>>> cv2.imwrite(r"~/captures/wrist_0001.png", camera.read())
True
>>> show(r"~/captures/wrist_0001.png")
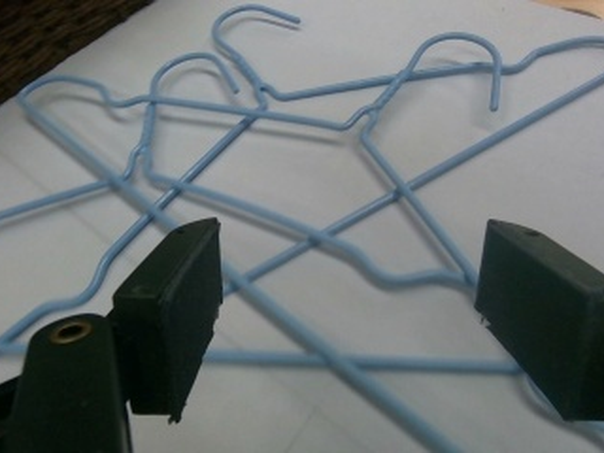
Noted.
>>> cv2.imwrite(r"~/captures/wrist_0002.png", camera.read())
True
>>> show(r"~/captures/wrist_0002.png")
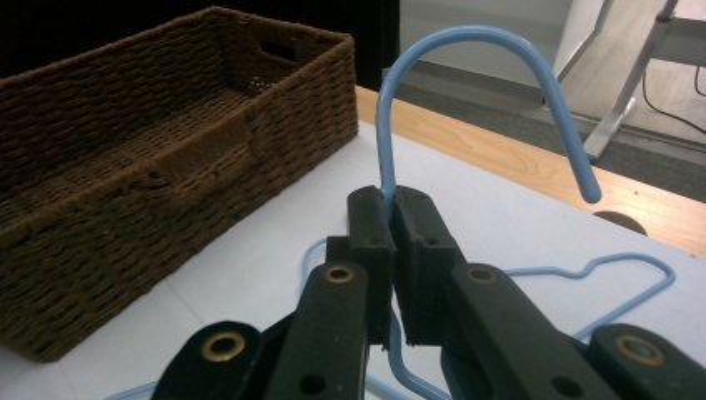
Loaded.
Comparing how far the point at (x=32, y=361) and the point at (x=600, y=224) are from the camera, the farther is the point at (x=600, y=224).
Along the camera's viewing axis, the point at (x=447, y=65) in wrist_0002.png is 178.8 cm out.
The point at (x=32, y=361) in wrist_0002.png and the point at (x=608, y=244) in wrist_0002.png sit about 46.7 cm from each other.
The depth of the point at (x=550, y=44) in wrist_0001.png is 25.5 cm.
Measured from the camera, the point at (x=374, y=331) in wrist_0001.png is 17.6 cm away.
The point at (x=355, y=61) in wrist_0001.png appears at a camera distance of 26.8 cm.
